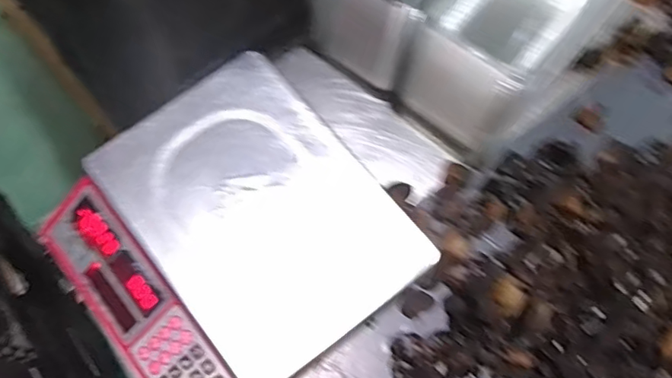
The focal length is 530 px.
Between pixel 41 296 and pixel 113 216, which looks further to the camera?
pixel 41 296

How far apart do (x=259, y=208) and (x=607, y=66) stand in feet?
1.590

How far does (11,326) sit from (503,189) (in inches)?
22.40

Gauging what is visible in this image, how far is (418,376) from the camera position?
0.572m

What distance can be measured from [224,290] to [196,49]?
0.286 meters

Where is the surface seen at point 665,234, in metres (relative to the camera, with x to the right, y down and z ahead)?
(0.322, 0.049, 0.580)

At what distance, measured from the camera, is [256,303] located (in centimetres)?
49.8

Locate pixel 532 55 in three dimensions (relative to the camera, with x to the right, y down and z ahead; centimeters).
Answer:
(19.2, -13.0, 58.8)

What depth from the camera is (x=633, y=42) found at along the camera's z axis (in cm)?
75.6

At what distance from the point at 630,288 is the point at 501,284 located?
0.112m

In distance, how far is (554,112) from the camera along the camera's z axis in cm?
71.6

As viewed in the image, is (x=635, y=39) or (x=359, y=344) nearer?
(x=359, y=344)

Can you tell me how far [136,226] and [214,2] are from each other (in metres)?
0.249

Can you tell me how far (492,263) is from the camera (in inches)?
23.75

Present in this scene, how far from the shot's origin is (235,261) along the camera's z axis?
1.672 feet

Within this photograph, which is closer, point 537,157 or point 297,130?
point 297,130

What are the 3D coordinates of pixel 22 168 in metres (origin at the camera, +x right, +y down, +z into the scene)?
(-0.966, -0.066, 1.540)

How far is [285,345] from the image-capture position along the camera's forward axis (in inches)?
18.82

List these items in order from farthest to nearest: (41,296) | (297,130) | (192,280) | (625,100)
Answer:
1. (625,100)
2. (41,296)
3. (297,130)
4. (192,280)

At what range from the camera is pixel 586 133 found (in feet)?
2.311

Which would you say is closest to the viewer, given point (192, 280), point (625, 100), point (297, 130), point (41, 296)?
point (192, 280)

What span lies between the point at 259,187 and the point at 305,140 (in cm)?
6.8

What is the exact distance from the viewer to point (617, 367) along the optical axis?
1.776ft
